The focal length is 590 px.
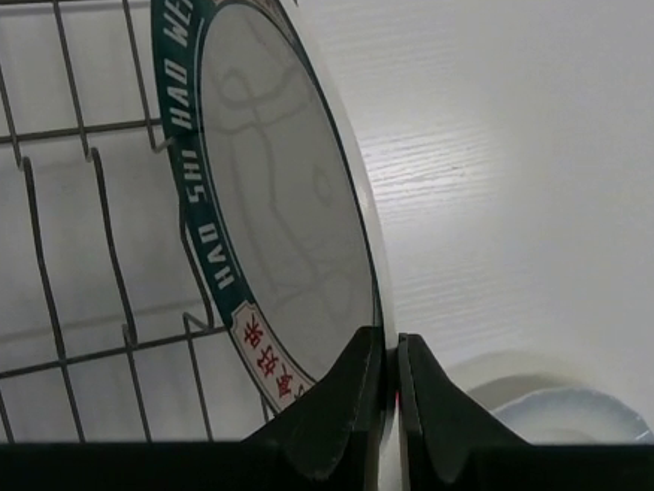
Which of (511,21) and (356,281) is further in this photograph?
(511,21)

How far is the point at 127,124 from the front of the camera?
1.026ft

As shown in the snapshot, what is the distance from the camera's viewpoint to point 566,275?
37.0 cm

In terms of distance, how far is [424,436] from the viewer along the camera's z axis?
80 mm

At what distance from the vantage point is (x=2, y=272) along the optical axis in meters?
0.310

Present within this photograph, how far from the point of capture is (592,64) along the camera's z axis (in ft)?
1.185

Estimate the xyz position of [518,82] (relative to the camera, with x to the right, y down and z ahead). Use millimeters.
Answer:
(118, -100, 353)

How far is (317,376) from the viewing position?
0.666 ft

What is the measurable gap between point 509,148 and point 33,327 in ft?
0.930

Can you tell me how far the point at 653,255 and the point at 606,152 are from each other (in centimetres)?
8.1

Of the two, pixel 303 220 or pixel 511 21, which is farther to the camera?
pixel 511 21

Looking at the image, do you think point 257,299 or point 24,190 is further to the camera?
point 24,190

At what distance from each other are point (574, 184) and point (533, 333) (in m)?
0.100

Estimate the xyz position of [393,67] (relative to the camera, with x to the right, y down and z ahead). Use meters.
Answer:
(0.039, -0.102, 0.338)

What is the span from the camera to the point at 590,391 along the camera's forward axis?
344mm

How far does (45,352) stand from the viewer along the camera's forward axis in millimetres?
316

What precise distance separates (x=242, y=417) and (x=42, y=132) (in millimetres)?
181

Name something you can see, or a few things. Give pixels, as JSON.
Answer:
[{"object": "teal-rimmed plate", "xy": [271, 149]}]
